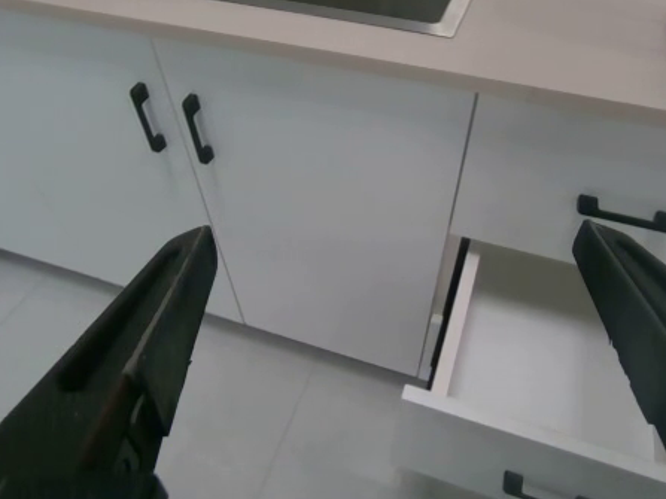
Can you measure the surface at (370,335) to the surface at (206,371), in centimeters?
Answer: roughly 41.0 cm
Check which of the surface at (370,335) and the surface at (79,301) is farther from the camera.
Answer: the surface at (79,301)
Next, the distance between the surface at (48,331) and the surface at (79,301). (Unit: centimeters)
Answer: roughly 9.6 cm
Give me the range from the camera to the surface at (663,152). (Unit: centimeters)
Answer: roughly 46.7 cm
